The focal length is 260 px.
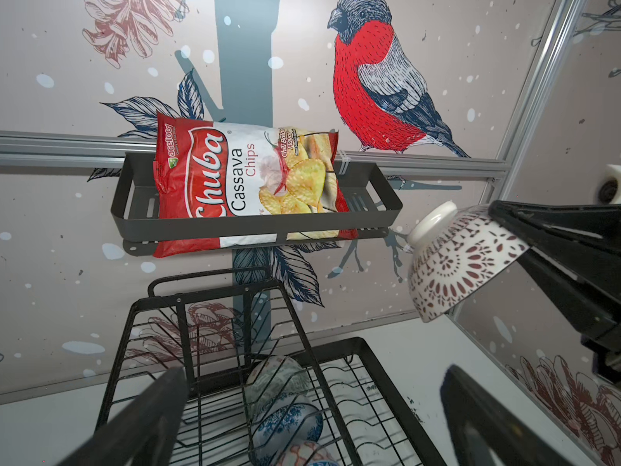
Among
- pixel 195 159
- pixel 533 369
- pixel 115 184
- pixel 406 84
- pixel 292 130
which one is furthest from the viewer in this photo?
pixel 533 369

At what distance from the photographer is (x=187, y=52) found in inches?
15.17

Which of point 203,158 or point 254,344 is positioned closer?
point 203,158

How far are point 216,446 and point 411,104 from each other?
682mm

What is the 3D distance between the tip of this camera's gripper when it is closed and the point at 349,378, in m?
0.522

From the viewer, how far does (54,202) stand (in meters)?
0.406

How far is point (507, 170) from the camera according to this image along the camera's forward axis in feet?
2.071

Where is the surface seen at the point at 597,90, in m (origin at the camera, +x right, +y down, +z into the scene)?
(0.550, -0.255, 0.491)

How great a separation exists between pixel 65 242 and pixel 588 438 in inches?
41.58

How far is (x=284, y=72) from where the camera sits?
43.9 cm

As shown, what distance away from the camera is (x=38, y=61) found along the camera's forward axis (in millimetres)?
335

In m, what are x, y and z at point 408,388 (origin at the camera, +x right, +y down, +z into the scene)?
(0.212, 0.312, 0.569)

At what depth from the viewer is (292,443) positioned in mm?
371

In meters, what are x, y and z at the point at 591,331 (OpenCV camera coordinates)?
(0.153, 0.050, 0.142)

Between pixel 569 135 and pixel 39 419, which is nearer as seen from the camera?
pixel 39 419

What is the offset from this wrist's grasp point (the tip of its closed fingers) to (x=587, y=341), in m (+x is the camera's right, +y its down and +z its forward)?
(0.177, 0.016, 0.071)

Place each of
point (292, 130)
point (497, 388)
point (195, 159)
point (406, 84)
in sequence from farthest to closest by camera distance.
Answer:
point (497, 388) → point (406, 84) → point (292, 130) → point (195, 159)

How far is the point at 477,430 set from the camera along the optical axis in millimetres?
75

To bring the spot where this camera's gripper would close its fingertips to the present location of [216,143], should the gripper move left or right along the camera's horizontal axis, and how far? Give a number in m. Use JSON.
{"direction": "left", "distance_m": 0.126}

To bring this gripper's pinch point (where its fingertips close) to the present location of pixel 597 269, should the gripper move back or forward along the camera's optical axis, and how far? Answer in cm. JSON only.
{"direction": "forward", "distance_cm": 3.6}

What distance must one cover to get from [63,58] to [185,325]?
376 millimetres

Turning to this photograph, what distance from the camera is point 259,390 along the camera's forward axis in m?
0.425

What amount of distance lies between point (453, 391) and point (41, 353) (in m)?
0.699

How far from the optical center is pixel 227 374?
48.8 centimetres

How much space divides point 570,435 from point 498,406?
732 mm

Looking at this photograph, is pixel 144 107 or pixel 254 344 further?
pixel 254 344

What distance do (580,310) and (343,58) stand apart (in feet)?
1.525
